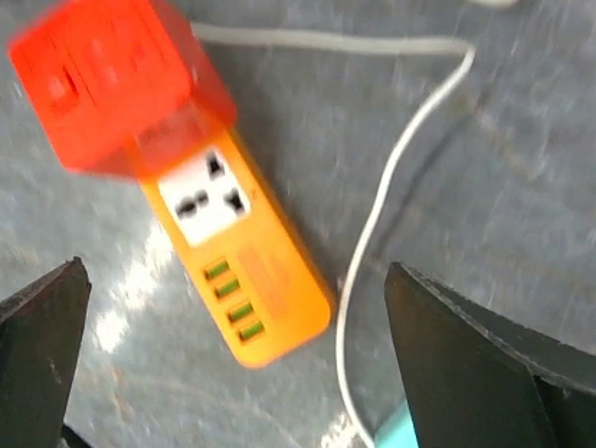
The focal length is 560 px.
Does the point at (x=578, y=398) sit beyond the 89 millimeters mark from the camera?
no
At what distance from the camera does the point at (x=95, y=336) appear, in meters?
Roughly 0.295 meters from the viewpoint.
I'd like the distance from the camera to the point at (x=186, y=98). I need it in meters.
Maybe 0.192 meters.
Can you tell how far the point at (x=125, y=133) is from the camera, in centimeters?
I'd say 19.4 centimeters.
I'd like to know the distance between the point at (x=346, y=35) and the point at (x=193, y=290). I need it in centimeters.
Somewhere around 14.9 centimeters.
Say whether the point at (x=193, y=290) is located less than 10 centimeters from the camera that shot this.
no
